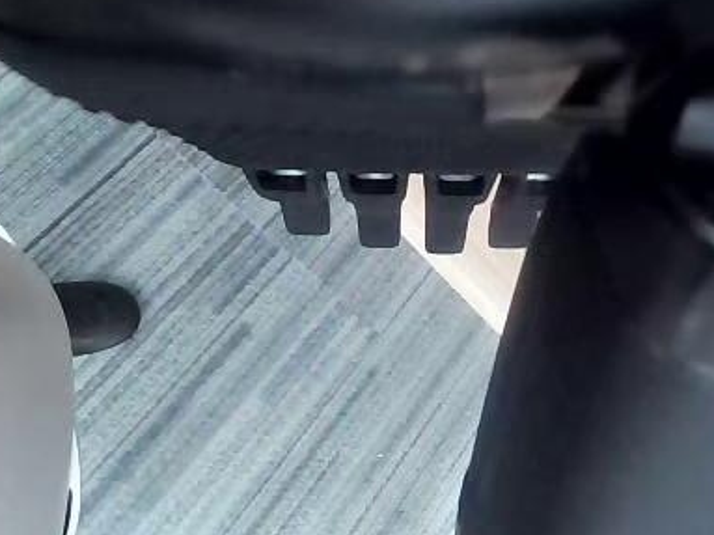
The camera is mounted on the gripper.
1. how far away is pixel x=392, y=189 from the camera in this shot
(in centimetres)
About 12.4 centimetres from the camera.
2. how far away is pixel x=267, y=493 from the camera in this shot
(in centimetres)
About 59.0 centimetres from the camera.
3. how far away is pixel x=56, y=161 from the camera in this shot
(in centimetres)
About 55.8 centimetres from the camera.
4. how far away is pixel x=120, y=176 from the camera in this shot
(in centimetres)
About 57.6 centimetres from the camera.
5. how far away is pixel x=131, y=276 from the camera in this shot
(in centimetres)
About 57.0 centimetres from the camera.
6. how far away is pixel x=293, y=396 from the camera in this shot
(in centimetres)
About 61.0 centimetres from the camera.
